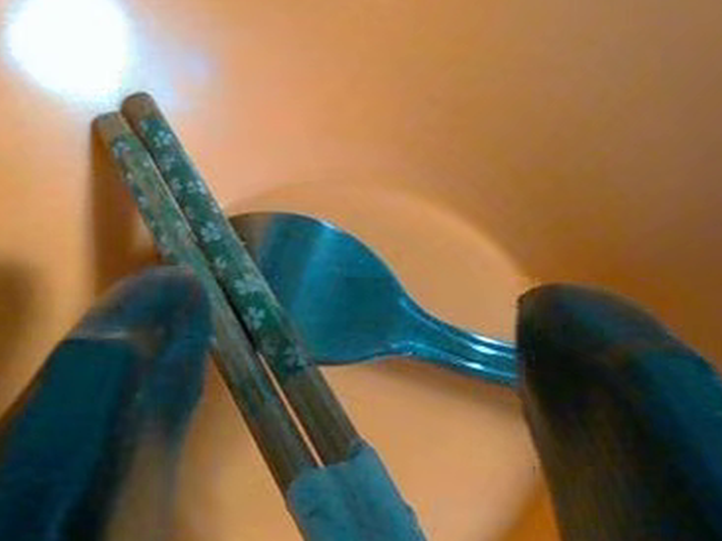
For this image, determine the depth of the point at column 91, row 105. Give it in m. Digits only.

0.151

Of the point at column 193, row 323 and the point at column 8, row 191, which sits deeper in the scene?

point at column 8, row 191

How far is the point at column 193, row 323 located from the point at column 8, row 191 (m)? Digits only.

0.066

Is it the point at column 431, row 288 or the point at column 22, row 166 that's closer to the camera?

point at column 22, row 166

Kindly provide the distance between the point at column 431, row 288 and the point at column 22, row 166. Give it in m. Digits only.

0.084

